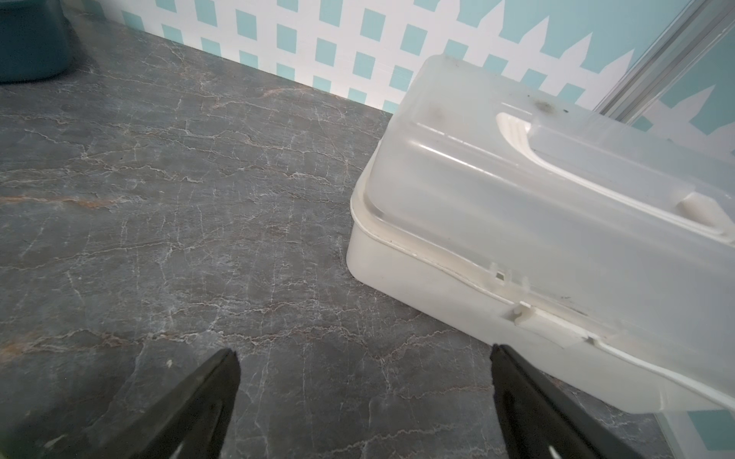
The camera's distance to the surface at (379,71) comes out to 39.3 centimeters.
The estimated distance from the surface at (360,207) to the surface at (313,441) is 12.3 centimeters.
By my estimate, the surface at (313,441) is 13.9 centimeters from the camera.
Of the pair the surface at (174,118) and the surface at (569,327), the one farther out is the surface at (174,118).
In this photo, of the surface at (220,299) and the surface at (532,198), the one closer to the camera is the surface at (532,198).
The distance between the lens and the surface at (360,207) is 15.5 centimeters.
